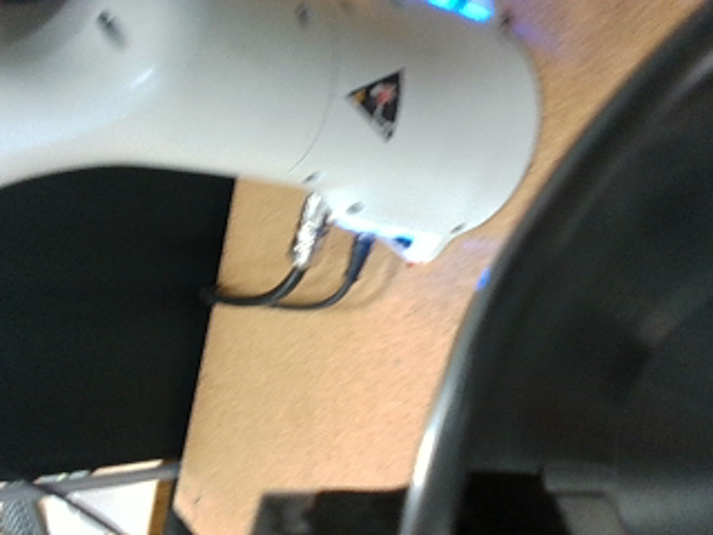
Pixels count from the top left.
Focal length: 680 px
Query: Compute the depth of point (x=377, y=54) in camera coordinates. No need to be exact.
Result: 0.35 metres
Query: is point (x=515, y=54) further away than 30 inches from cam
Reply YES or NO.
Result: NO
